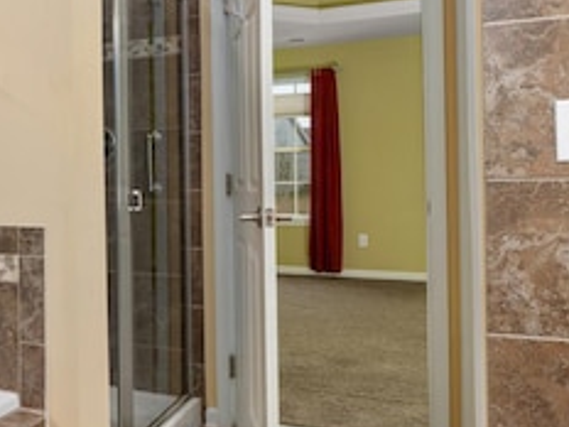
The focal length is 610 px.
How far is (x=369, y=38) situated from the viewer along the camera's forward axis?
6.17m

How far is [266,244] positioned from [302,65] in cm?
484

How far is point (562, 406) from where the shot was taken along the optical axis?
1411 millimetres

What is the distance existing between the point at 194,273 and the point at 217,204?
310mm

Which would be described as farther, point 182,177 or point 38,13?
point 182,177

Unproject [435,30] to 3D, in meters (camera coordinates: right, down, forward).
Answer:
(0.51, -0.67, 2.39)

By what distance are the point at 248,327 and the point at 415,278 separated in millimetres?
4344

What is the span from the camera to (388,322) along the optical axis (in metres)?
4.71

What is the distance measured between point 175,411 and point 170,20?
161 cm

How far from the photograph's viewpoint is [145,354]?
2.33m

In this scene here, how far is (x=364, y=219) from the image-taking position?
6.52m

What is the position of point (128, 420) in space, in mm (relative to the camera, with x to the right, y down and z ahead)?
(-572, 734, 2140)

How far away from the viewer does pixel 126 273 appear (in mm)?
2150

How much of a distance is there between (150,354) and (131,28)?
1254 millimetres

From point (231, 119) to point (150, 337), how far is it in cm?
94

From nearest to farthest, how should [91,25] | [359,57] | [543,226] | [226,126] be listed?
[543,226] < [91,25] < [226,126] < [359,57]

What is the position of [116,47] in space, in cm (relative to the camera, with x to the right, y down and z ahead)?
(-60, -58, 205)

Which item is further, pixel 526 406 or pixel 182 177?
pixel 182 177

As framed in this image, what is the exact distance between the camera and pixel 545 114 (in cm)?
139

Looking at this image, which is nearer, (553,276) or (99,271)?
(553,276)

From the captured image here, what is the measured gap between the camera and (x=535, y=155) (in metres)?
1.40

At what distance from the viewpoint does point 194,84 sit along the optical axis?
255cm

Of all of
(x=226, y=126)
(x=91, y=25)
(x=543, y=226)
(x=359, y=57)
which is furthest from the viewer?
(x=359, y=57)
